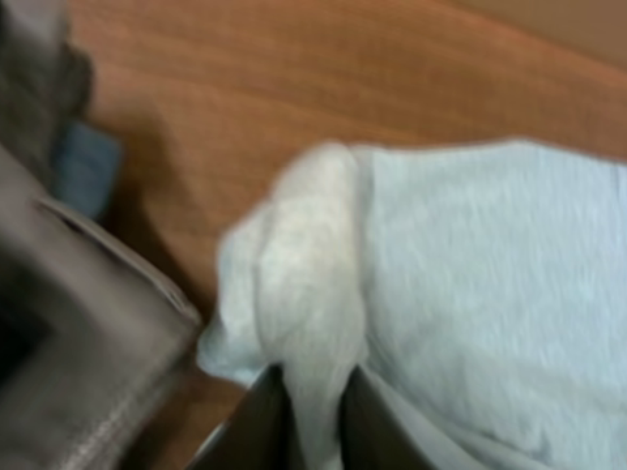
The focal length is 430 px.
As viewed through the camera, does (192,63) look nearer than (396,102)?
Yes

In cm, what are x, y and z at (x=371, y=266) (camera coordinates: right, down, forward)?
(2.7, 1.5, 19.9)

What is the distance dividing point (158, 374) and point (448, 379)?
0.14 metres

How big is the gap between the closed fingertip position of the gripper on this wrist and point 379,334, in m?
0.10

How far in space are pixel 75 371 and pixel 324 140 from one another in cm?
15.0

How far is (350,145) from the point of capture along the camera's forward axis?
0.21m

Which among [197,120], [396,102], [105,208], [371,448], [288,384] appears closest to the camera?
[371,448]

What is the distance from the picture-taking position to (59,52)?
0.13 metres

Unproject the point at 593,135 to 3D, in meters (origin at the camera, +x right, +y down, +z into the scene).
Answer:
(0.177, -0.063, 0.263)

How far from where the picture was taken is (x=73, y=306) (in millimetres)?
99

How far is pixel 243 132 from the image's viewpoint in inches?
7.95

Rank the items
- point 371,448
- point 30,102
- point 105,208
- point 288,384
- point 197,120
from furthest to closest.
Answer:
1. point 197,120
2. point 105,208
3. point 30,102
4. point 288,384
5. point 371,448

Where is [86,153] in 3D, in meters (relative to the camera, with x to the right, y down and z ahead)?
(-0.078, -0.028, 0.146)

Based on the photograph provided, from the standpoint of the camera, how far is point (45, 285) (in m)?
0.10

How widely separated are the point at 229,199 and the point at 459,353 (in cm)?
13.0

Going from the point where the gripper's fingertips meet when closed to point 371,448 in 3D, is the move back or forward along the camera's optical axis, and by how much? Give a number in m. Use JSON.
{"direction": "back", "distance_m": 0.035}

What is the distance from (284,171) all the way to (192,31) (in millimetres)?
83

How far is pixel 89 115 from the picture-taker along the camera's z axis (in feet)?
0.61

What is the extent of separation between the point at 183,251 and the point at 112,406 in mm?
82

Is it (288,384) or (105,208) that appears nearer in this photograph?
(288,384)

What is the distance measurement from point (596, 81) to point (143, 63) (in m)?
0.28

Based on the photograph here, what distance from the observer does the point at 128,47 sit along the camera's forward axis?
0.20 meters

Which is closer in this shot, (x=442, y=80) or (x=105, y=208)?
(x=105, y=208)

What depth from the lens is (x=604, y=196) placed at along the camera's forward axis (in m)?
0.25

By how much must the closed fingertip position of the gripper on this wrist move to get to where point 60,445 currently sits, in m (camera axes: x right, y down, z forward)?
(-0.063, 0.018, 0.009)

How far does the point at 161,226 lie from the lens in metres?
0.18

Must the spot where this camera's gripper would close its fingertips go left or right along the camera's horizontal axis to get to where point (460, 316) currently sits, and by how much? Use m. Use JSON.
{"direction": "right", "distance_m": 0.072}
